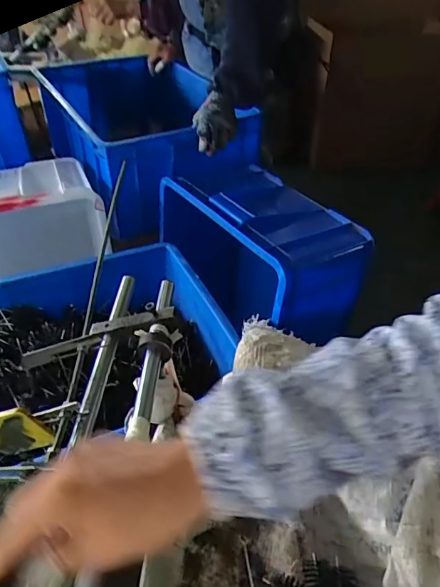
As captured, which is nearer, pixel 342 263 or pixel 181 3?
pixel 342 263

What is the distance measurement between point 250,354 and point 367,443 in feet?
0.971

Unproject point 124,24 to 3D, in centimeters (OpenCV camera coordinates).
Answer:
(-28.7, -80.5, 140.1)

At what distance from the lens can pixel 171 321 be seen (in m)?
0.466

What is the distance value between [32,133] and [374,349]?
1.610 meters

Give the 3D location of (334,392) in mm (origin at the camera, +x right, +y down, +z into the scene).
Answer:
(67, 58, 274)

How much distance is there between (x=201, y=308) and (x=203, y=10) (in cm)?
66.4

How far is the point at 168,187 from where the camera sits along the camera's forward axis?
962 millimetres

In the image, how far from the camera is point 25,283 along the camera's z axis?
32.95 inches

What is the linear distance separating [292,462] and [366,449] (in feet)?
0.158

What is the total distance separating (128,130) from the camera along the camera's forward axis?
1389mm

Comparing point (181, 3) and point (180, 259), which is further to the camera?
point (181, 3)

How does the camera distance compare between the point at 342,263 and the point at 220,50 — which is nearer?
the point at 342,263

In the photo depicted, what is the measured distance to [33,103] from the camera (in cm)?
158.8

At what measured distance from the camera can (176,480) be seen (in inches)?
9.77

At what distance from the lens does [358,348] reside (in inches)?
12.61

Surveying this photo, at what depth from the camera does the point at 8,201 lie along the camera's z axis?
87.6 cm

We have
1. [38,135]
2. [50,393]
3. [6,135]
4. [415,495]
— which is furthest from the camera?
[38,135]

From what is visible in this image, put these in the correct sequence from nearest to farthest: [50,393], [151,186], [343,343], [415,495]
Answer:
1. [343,343]
2. [415,495]
3. [50,393]
4. [151,186]

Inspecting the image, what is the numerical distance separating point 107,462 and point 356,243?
0.717 m

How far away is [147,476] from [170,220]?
813mm

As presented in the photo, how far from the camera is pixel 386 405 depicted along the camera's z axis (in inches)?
11.37

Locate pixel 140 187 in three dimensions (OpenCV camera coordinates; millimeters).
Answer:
(-163, -217, 959)
